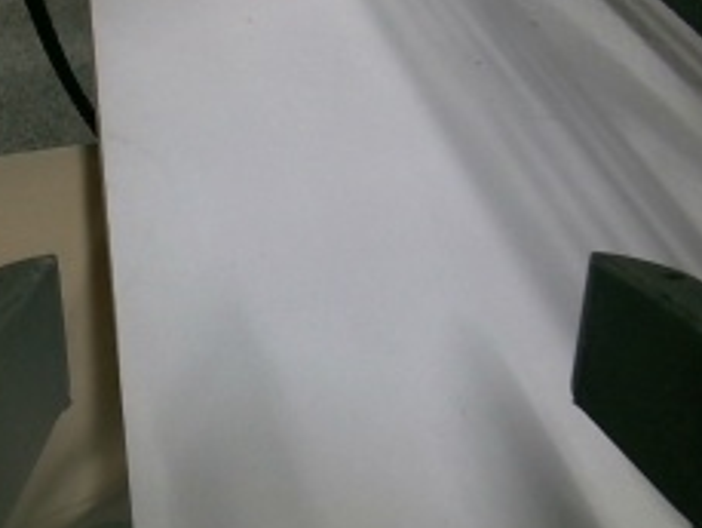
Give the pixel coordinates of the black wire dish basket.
no black wire dish basket in this image
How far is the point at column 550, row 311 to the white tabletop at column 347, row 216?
~0.046 metres
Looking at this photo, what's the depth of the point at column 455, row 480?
~0.115 metres
